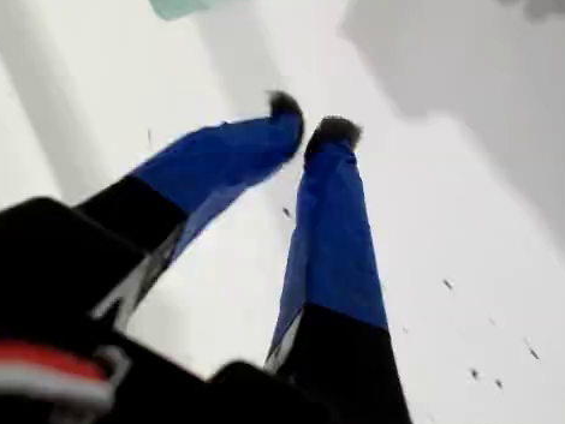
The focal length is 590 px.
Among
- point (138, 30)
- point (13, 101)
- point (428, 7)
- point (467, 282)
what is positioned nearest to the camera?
point (428, 7)

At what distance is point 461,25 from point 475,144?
0.140 feet

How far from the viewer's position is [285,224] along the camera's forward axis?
294mm

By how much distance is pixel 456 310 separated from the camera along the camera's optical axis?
250 mm

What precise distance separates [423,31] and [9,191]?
0.39m

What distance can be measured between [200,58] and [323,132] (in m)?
0.07

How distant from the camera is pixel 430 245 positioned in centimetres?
24.3

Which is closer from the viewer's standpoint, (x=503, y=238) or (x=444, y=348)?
(x=503, y=238)

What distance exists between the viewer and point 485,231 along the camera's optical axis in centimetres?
22.4

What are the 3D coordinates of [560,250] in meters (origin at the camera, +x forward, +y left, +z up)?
(0.208, -0.099, -0.014)

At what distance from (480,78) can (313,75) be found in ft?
0.23

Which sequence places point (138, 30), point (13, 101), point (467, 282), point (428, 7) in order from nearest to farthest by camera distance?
1. point (428, 7)
2. point (467, 282)
3. point (138, 30)
4. point (13, 101)

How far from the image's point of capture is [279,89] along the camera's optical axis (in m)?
0.26

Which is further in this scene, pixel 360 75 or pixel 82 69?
pixel 82 69

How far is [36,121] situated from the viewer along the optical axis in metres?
0.40

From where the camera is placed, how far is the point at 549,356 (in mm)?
231

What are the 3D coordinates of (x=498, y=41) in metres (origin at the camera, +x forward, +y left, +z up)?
(0.190, -0.071, 0.056)

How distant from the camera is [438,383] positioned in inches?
10.86

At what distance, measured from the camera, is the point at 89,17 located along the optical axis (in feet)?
1.04

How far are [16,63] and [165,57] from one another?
0.14 meters

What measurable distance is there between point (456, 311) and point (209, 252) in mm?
151

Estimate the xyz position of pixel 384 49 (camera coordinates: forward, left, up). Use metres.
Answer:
(0.217, -0.038, 0.061)
